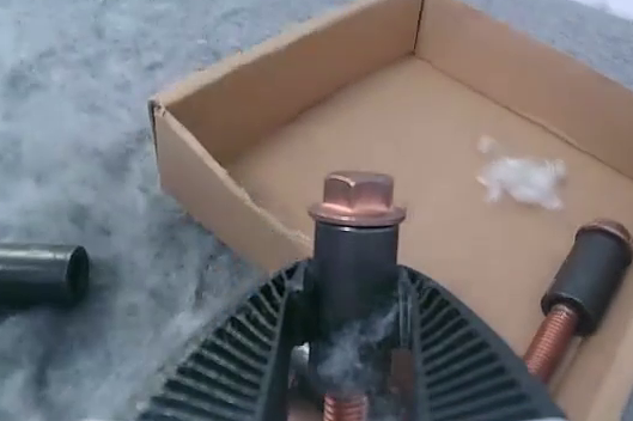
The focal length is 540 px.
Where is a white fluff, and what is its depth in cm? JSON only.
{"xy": [525, 177], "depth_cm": 22.1}
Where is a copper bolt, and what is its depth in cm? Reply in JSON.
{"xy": [357, 207], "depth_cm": 10.4}
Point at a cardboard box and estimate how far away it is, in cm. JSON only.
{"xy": [280, 80], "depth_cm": 20.8}
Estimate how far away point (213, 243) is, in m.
0.18
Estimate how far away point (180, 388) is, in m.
0.08
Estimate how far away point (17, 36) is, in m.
0.25
